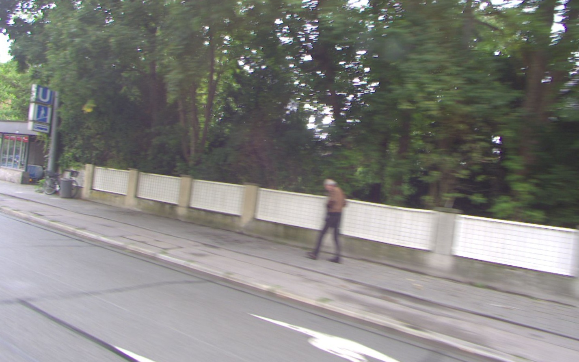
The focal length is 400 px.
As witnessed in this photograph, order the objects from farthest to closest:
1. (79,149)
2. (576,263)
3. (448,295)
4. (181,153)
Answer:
(79,149) > (181,153) > (576,263) > (448,295)

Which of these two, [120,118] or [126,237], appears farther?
[120,118]

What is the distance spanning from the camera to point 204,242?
10.0 metres

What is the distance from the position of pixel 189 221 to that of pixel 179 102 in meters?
4.06

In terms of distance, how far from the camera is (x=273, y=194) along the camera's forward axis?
11903 millimetres

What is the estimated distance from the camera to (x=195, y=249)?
359 inches

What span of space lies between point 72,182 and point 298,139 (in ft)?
34.7

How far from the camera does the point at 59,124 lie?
17.5m

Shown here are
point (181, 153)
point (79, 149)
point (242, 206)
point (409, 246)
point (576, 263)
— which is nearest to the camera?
point (576, 263)

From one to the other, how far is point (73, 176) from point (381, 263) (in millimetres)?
13740

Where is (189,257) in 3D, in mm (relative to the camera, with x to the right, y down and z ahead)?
(-2097, 1547, 8363)

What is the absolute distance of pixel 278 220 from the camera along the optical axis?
11.7 m

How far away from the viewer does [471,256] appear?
8.85 metres

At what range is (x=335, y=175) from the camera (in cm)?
1078

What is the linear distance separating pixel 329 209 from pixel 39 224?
25.1 feet

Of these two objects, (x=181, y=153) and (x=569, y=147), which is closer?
(x=569, y=147)

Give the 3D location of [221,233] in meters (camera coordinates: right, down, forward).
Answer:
(-2.02, 1.49, 11.77)

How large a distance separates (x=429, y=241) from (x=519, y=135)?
9.73 feet

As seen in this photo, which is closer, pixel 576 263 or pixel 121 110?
pixel 576 263

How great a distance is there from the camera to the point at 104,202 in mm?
15894

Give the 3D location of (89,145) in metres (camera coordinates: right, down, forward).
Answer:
(-8.19, -1.41, 16.56)

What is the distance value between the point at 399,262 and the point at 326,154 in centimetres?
341

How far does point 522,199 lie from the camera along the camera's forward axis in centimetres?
861
